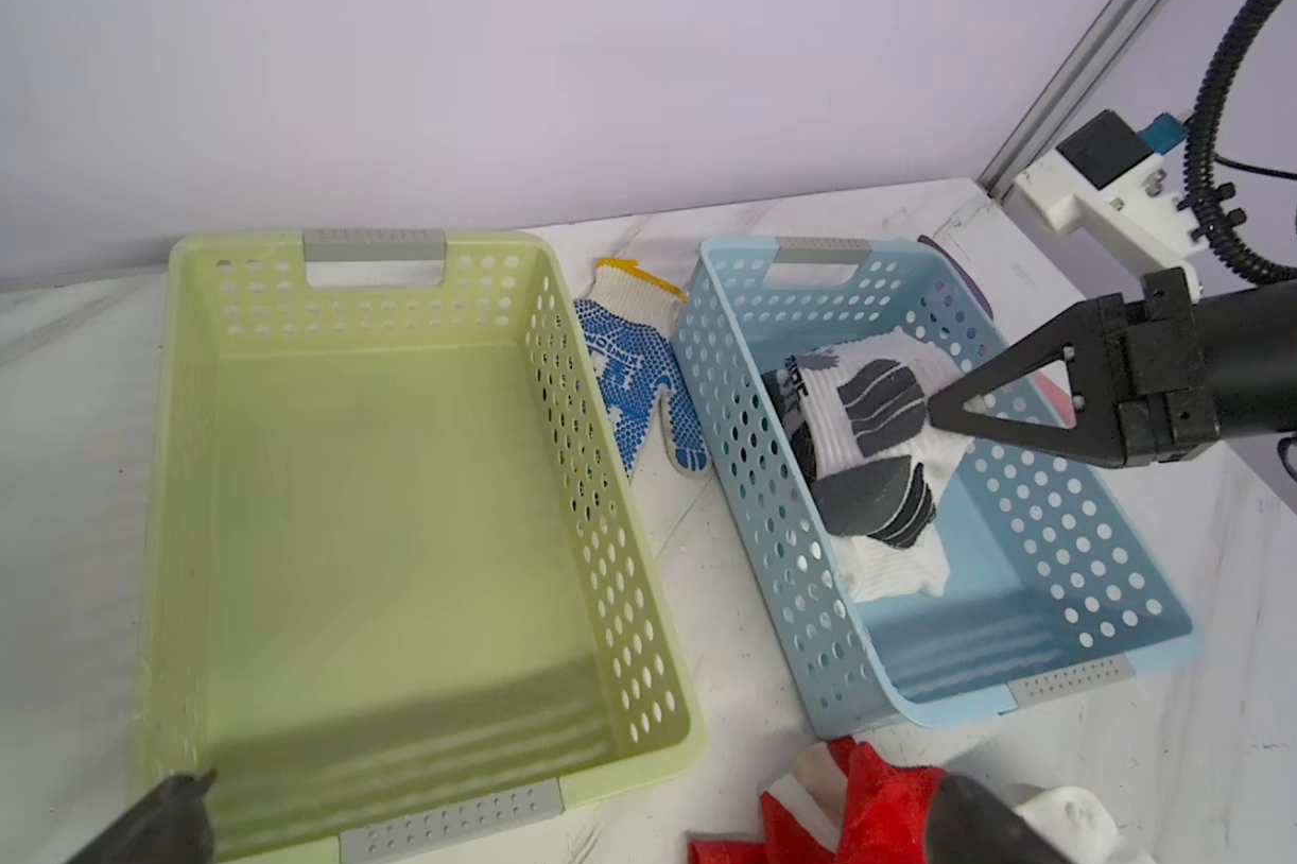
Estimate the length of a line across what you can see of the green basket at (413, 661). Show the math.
Physical size ≈ 29.6 cm
Edge pixels: (274, 232), (442, 844)
Size in the image = √((442 - 274)² + (844 - 232)²) = 635 px
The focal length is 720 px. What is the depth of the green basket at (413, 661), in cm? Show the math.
Distance from the camera = focal length · physical size / size in the image = 720 · 29.6 / 635 = 33.6 cm
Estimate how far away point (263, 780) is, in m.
0.32
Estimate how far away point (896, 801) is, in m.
0.30
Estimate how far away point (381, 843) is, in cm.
24.4
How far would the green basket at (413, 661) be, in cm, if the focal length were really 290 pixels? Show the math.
Distance from the camera = focal length · physical size / size in the image = 290 · 29.6 / 635 = 13.5 cm
